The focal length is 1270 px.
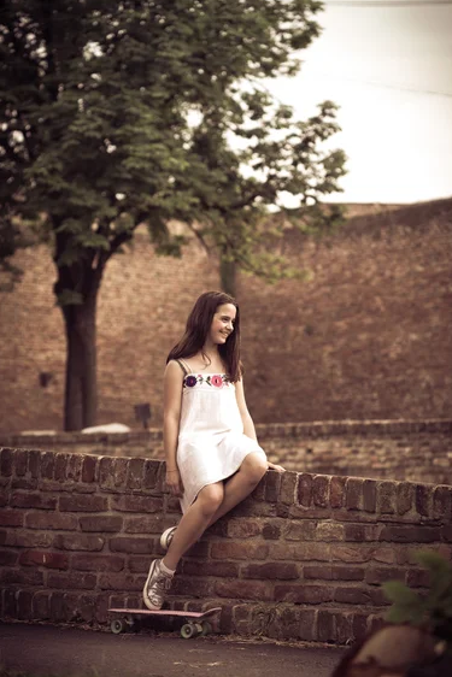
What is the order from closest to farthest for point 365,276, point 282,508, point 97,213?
point 282,508
point 97,213
point 365,276

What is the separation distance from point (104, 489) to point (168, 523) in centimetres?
40

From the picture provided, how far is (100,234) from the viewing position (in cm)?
1912

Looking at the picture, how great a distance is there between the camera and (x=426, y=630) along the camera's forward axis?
11.7 ft

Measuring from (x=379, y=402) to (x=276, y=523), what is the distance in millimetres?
21311

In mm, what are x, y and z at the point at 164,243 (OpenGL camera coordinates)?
(-997, 1535, -20544)

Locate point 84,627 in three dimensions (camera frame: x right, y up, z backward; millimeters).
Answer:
(-719, -1472, -6464)

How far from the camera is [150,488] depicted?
21.5 ft

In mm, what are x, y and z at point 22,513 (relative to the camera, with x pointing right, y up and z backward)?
(-1093, -941, -6803)

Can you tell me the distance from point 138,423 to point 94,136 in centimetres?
1323

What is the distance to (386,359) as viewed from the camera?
2726cm

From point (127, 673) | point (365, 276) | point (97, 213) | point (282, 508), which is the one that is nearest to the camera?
point (127, 673)

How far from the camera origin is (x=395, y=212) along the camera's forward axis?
27212 mm

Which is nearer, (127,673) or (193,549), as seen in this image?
(127,673)

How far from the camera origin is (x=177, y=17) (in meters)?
18.5

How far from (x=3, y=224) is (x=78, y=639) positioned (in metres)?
14.6

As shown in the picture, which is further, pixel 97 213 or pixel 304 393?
pixel 304 393

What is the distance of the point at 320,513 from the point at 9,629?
1628 mm

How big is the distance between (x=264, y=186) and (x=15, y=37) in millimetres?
4476

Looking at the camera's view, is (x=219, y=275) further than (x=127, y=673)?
Yes

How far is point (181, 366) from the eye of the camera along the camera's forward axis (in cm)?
652

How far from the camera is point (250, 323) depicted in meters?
30.5

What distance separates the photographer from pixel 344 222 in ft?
68.3
